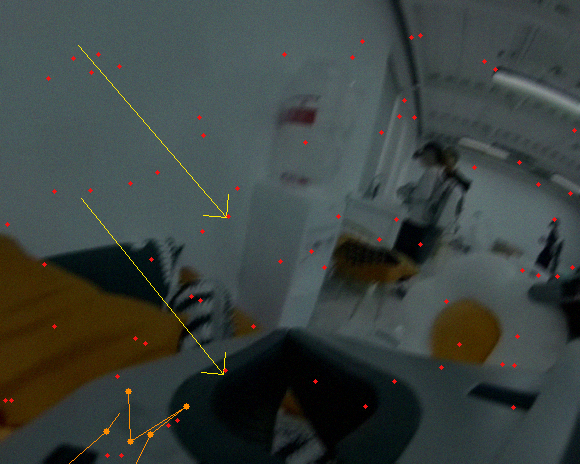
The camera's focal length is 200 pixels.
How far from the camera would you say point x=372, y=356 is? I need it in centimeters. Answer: about 7.7 cm
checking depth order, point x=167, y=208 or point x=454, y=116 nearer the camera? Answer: point x=167, y=208
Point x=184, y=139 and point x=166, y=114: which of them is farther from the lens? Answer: point x=184, y=139
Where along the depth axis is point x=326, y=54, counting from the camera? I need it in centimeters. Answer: about 79.5 cm
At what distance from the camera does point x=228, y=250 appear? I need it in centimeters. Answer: about 79.0 cm
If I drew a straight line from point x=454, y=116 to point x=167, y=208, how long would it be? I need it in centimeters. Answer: about 506.7 cm
